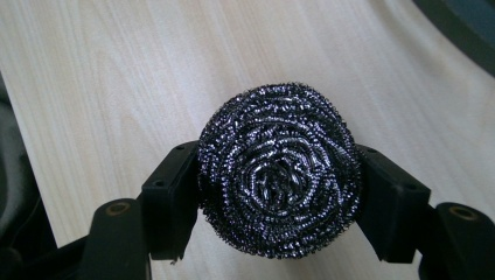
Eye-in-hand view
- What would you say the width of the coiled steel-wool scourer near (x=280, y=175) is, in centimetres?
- 4.5 centimetres
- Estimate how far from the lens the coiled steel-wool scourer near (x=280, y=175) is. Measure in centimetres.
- 6.6 centimetres
